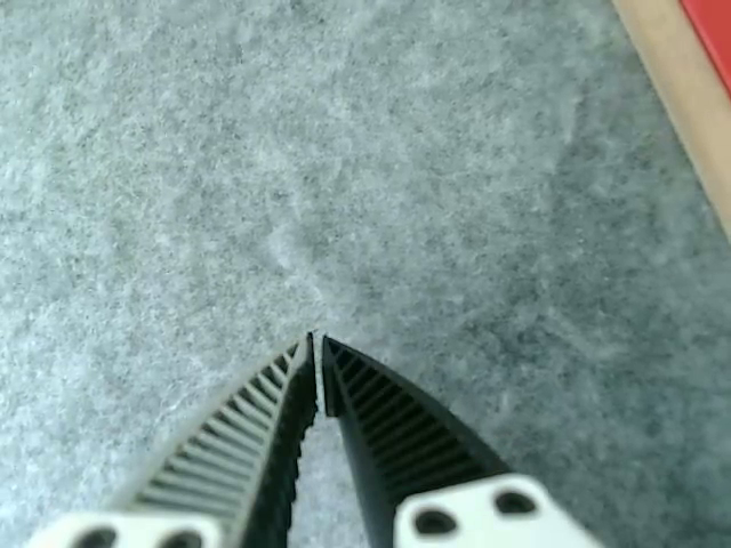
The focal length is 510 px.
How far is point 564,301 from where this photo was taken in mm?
134

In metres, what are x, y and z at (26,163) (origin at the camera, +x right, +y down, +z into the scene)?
(-0.133, -0.045, 0.205)

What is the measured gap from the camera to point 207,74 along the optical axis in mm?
181

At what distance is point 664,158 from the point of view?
13.1 cm

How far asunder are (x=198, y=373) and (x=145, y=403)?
0.073 ft

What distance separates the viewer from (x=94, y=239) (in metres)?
0.188

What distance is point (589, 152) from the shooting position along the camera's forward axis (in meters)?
0.137

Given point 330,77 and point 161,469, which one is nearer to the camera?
point 161,469

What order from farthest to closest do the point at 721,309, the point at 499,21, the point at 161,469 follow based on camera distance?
the point at 499,21, the point at 721,309, the point at 161,469

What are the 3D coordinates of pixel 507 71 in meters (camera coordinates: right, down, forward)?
(0.041, -0.058, 0.147)

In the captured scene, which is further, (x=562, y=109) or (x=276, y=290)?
(x=276, y=290)

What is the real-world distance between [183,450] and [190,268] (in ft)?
0.307

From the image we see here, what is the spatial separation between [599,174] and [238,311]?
0.113 m

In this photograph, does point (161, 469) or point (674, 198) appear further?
point (674, 198)

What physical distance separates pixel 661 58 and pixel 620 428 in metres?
0.092

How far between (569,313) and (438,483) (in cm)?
6.9

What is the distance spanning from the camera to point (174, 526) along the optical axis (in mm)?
70

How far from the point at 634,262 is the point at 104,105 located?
0.619ft

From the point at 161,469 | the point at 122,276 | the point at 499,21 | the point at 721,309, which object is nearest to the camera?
the point at 161,469

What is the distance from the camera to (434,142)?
15.1 cm

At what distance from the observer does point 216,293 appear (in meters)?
0.168

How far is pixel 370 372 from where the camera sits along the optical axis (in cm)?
11.2

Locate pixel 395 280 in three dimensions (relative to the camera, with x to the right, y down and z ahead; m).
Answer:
(0.010, 0.001, 0.149)
